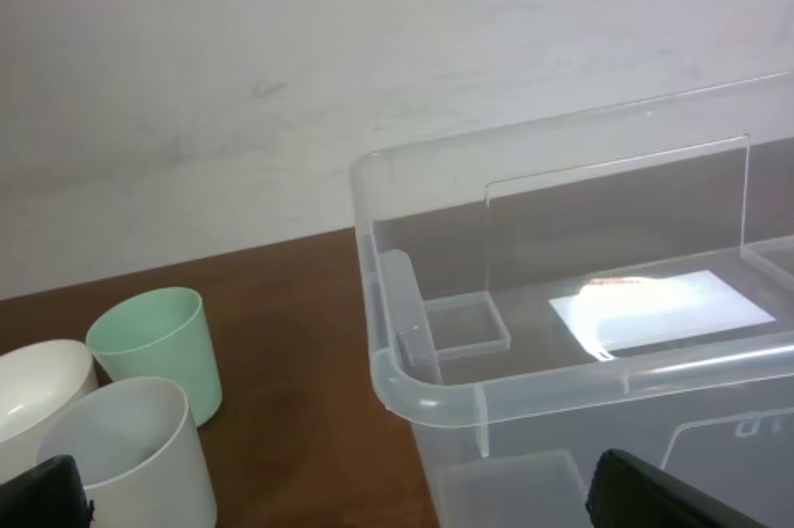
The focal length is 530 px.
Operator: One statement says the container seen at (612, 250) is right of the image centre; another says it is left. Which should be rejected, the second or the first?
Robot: the second
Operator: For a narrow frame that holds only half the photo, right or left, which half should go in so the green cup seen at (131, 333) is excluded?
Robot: right
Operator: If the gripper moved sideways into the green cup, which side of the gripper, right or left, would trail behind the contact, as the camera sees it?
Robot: right
